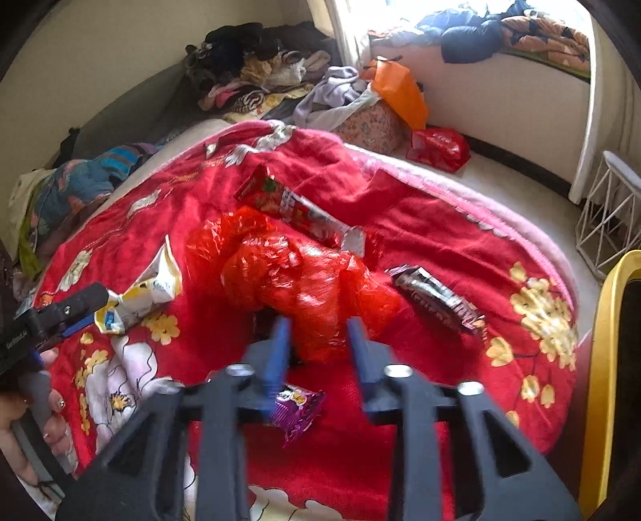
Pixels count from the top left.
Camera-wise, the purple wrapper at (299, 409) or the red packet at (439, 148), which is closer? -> Closer: the purple wrapper
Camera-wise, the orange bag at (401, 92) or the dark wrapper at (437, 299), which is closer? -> Closer: the dark wrapper
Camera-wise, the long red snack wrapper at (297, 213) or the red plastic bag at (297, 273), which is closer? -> Closer: the red plastic bag
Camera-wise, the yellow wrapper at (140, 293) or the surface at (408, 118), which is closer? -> Closer: the yellow wrapper at (140, 293)
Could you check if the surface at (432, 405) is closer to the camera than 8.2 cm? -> Yes
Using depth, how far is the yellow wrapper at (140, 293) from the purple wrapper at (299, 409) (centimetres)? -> Somewhere around 15.9 cm.
